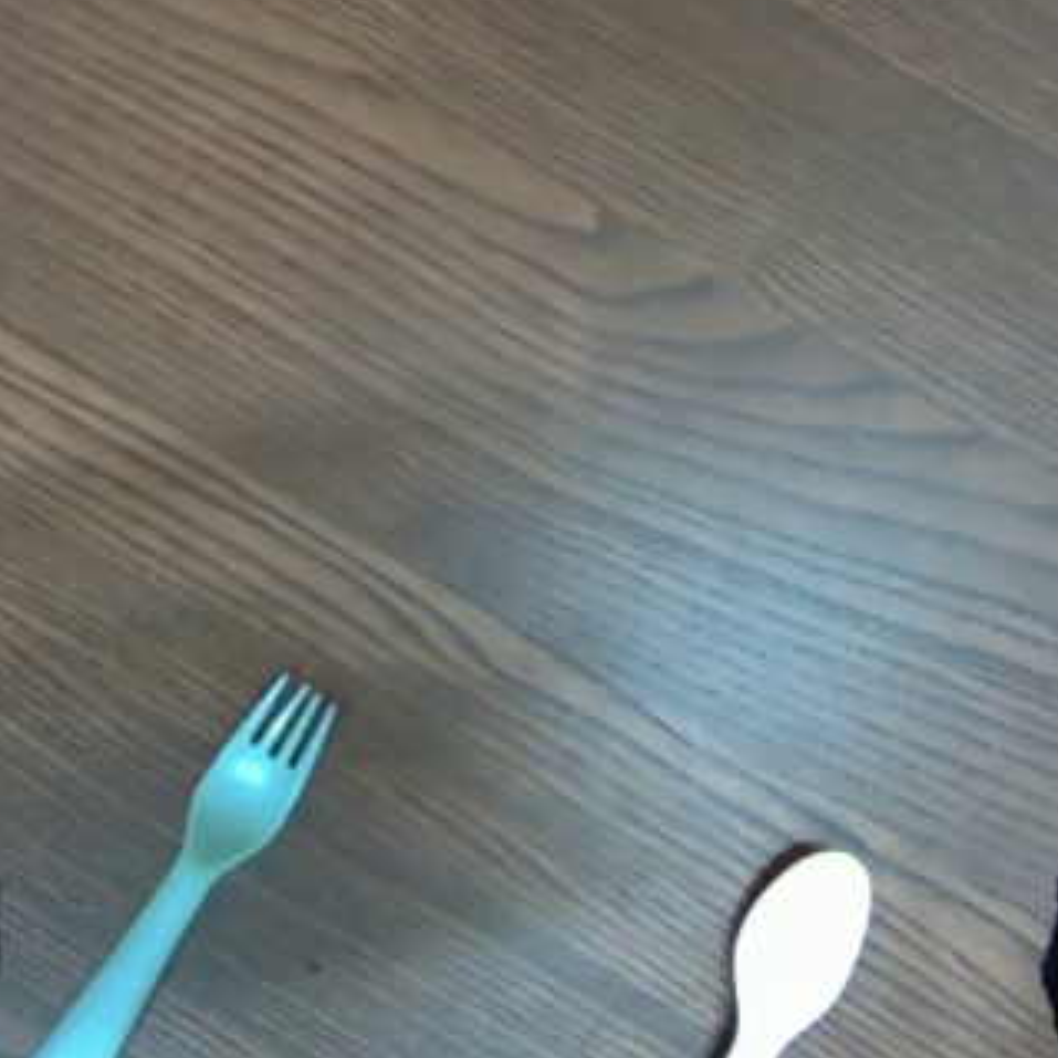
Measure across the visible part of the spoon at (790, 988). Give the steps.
Physical size ~ 3.0 cm
Edge pixels: (732, 971), (834, 1001)
Apparent size = sqrt((834 - 732)**2 + (1001 - 971)**2) = 106 px
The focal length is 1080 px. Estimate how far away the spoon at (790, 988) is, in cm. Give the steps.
Distance from the camera = focal length * physical size / apparent size = 1080 * 3.0 / 106 = 30.6 cm
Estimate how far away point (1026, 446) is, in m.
0.327
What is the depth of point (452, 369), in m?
0.319
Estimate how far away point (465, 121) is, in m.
0.327
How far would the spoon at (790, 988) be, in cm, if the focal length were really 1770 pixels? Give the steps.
Distance from the camera = focal length * physical size / apparent size = 1770 * 3.0 / 106 = 50.1 cm
